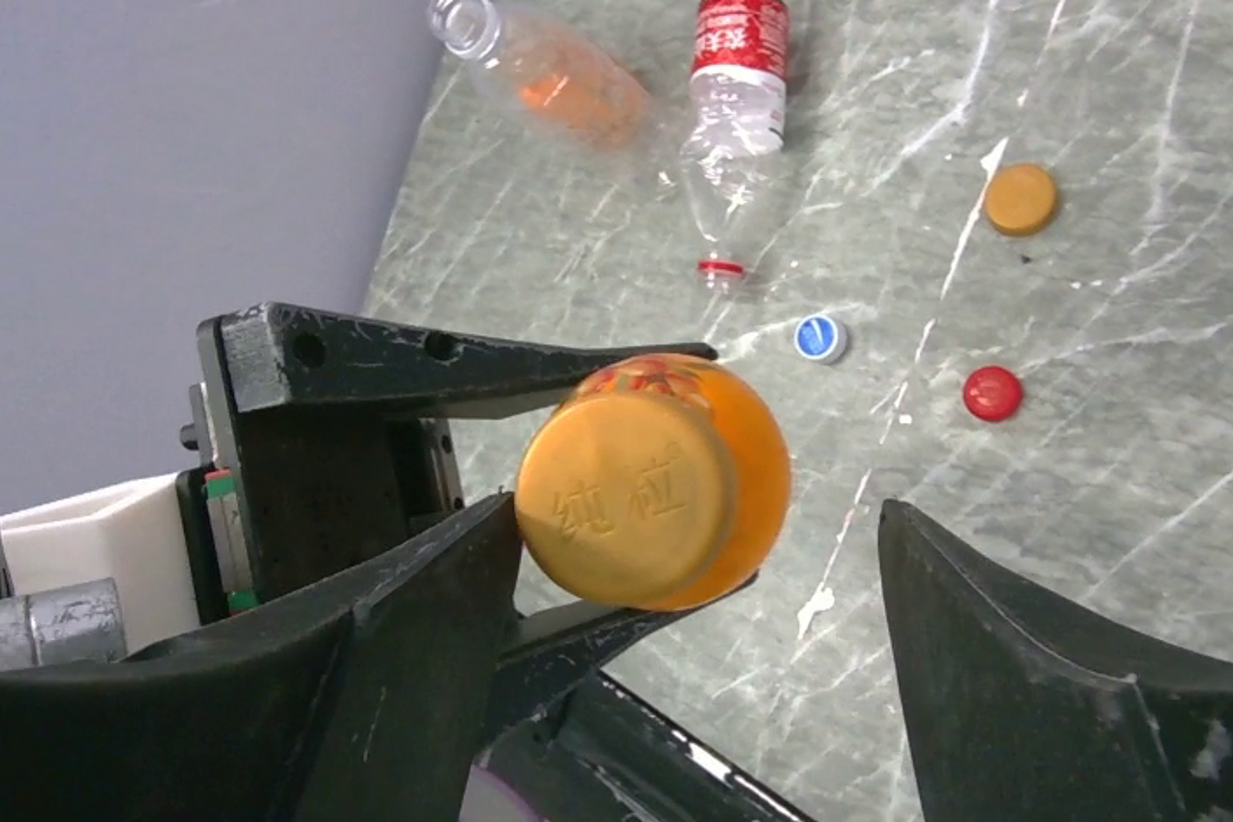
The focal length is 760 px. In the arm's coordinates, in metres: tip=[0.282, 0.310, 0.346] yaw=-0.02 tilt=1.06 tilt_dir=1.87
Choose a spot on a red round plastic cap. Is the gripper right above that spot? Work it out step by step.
Red round plastic cap: pixel (992, 385)
Where the gripper would land: (696, 511)
Error right in the image ≈ -0.002 m
Error up in the image ≈ 0.066 m
Image right, in the arm's axes = (cos(yaw), sin(yaw)) = (cos(-0.02), sin(-0.02)) = (1.000, -0.020)
Image up, in the arm's axes = (-sin(yaw), cos(yaw)) = (0.020, 1.000)
Move = error right × image right + error up × image up = -0.002 × (1.000, -0.020) + 0.066 × (0.020, 1.000) = (-0.001, 0.066) m
Target = tip + move = (0.282, 0.310) + (-0.001, 0.066) = (0.281, 0.376) m
Distance to move = √((-0.001)² + 0.066²) = 0.066 m
Lined up (within 0.02 m)? 0.066 ≥ 0.02, so no
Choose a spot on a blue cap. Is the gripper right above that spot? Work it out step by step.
Blue cap: pixel (822, 331)
Where the gripper would land: (696, 511)
Error right in the image ≈ -0.102 m, ignoring height (the point only appears right of the landing spot because of the viewpoint)
Error up in the image ≈ 0.107 m
Image right, in the arm's axes = (cos(yaw), sin(yaw)) = (cos(-0.02), sin(-0.02)) = (1.000, -0.020)
Image up, in the arm's axes = (-sin(yaw), cos(yaw)) = (0.020, 1.000)
Move = error right × image right + error up × image up = -0.102 × (1.000, -0.020) + 0.107 × (0.020, 1.000) = (-0.100, 0.109) m
Target = tip + move = (0.282, 0.310) + (-0.100, 0.109) = (0.182, 0.419) m
Distance to move = √((-0.100)² + 0.109²) = 0.148 m
Lined up (within 0.02 m)? 0.148 ≥ 0.02, so no
